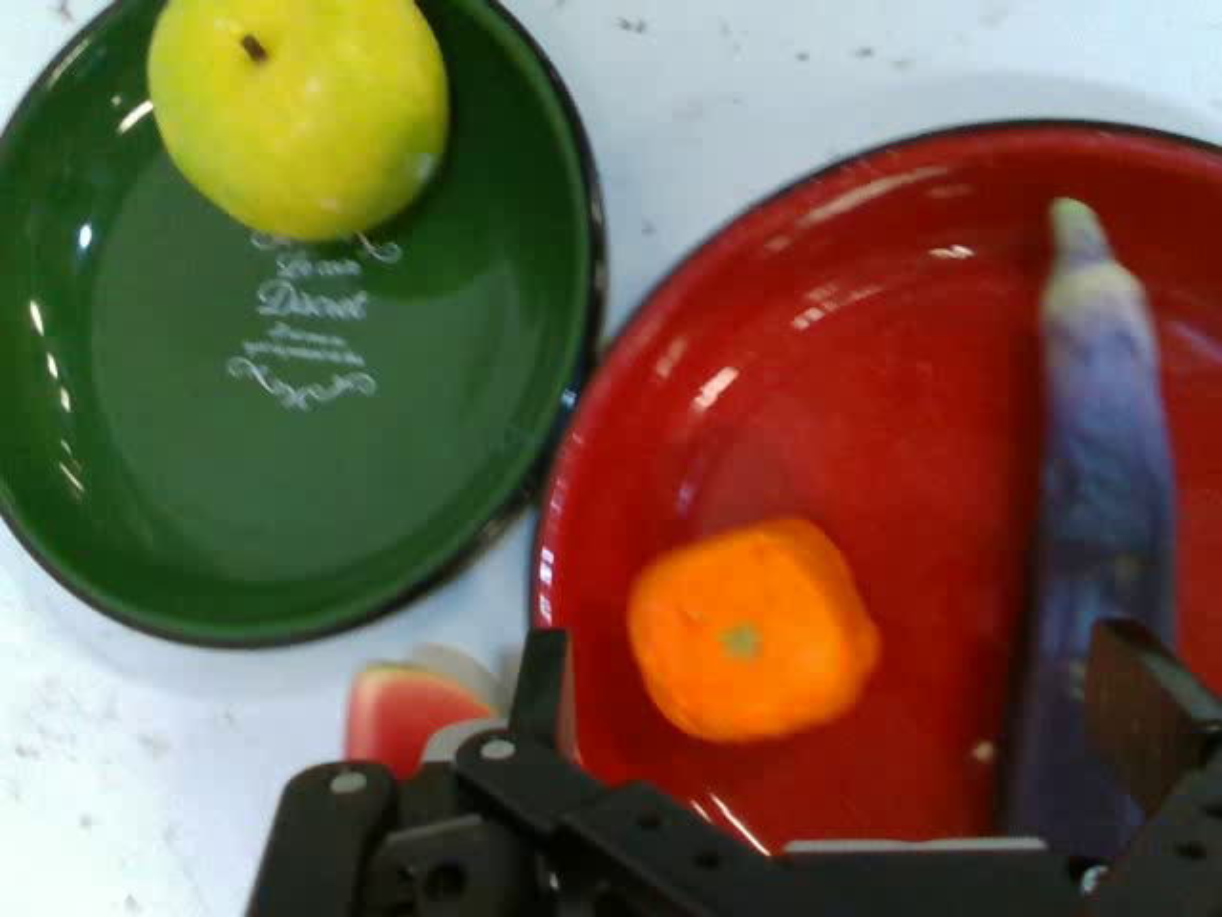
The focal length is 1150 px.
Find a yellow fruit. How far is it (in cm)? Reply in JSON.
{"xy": [296, 106], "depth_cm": 31.7}
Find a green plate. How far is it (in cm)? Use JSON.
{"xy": [115, 480], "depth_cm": 39.1}
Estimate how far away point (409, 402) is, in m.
0.368
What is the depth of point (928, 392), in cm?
32.7
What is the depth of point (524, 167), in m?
0.350
